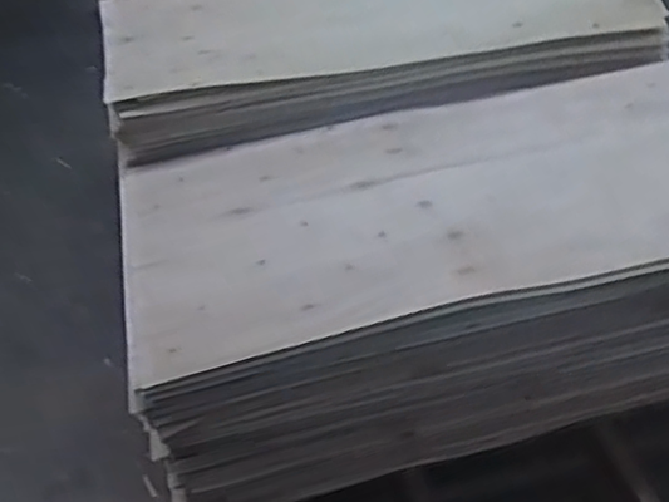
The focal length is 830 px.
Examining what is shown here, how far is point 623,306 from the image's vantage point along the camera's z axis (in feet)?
4.573

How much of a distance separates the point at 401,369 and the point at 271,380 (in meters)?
0.213

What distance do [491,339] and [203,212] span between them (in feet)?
1.914

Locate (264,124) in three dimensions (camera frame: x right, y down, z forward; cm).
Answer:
(-14.7, -26.6, 178.8)

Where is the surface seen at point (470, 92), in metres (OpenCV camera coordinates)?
(0.304, -0.355, 1.859)

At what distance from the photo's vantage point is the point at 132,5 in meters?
2.091

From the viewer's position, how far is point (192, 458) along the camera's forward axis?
1333mm

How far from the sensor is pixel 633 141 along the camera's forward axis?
5.118 ft

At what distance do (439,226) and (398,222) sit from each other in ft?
0.240

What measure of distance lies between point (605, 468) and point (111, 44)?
4.834ft

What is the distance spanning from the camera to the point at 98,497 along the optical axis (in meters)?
1.771

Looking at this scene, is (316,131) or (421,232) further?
(316,131)

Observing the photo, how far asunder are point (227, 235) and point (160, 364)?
0.307 metres

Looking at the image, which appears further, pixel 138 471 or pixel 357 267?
pixel 138 471

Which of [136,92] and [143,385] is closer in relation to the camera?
[143,385]

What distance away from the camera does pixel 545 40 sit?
1.895 m

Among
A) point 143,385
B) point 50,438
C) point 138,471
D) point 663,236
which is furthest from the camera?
point 50,438

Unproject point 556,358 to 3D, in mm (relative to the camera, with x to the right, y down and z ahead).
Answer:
(388, 187, 1422)

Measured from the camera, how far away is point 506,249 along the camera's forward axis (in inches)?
53.92

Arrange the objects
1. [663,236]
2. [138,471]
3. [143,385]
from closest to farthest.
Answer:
[143,385]
[663,236]
[138,471]

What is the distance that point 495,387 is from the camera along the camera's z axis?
4.678 feet

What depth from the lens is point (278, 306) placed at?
133.8 cm

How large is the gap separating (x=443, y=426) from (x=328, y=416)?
22.2cm
